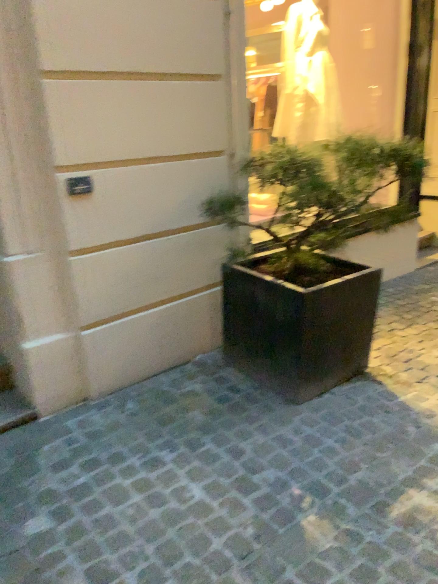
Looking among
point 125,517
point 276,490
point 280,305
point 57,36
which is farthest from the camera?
point 280,305

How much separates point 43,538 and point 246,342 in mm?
1331

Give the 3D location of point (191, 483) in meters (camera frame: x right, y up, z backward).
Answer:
(-0.10, -0.77, -1.89)

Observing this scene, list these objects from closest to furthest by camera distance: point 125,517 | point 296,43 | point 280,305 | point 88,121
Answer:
1. point 125,517
2. point 88,121
3. point 280,305
4. point 296,43

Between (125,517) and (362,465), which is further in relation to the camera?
(362,465)

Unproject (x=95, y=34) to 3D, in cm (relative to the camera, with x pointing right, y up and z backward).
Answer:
(-52, 107, -208)

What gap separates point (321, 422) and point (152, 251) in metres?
1.19

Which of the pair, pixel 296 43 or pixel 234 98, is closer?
pixel 234 98

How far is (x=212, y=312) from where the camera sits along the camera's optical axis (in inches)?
113

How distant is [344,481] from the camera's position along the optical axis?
1.89m

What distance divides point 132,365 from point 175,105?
1.36m

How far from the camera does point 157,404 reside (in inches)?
95.7

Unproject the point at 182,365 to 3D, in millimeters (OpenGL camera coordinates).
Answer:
(-203, -453, -2777)

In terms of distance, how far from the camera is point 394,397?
2.49 meters

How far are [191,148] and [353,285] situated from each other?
3.62ft

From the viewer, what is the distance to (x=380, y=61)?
4113 millimetres

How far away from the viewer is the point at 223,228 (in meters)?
2.81

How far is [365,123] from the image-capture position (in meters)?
4.29

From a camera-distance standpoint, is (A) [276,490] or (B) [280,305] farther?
(B) [280,305]

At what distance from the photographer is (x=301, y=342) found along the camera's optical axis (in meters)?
2.31

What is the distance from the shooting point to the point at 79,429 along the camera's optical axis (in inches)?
87.8

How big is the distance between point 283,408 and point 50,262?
130 cm

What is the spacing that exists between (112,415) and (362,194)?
5.14ft
